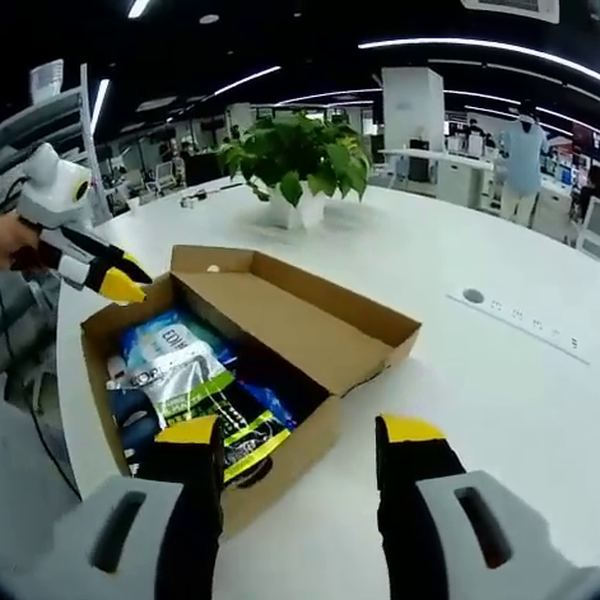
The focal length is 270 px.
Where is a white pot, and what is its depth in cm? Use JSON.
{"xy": [306, 215], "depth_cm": 64.9}
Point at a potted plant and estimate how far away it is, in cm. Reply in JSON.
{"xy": [303, 158], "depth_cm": 52.3}
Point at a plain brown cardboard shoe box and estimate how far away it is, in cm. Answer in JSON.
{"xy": [338, 338], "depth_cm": 29.2}
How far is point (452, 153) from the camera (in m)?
3.788
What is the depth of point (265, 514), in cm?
17.3
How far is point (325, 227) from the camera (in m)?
0.661
